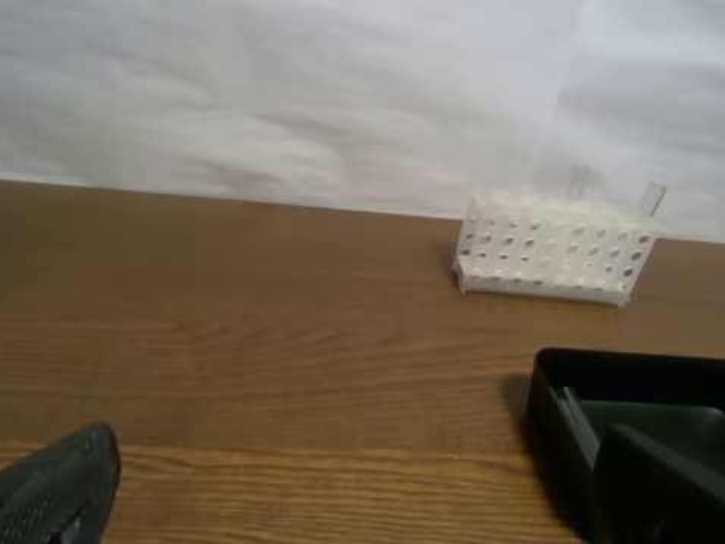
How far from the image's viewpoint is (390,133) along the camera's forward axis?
59.9cm

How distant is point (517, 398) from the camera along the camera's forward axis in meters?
0.373

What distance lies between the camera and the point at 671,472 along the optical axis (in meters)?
0.077

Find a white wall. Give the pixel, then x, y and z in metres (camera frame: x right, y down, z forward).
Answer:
[260,91], at (-0.119, -0.210, 0.566)

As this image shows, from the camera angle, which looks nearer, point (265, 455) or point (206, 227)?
point (265, 455)

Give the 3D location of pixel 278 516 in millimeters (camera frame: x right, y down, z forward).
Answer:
(-46, 134, 266)

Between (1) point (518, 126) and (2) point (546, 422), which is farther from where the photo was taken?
(1) point (518, 126)

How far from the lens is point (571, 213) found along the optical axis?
0.474 metres

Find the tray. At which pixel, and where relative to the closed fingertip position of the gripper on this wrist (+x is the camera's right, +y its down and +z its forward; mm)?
(666, 367), offset (229, 36, 269)

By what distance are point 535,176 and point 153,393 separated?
20.52 inches

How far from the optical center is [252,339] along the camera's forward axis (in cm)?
39.1

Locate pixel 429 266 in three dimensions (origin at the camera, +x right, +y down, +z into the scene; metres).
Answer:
(0.073, -0.006, 0.533)

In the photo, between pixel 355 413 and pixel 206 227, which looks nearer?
pixel 355 413

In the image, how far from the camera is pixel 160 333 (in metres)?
0.384

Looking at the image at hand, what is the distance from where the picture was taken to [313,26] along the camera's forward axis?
0.535 m

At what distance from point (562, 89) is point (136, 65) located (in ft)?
1.621

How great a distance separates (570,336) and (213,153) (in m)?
0.452

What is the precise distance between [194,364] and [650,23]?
0.603 m

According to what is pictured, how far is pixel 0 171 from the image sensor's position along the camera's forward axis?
0.591 metres
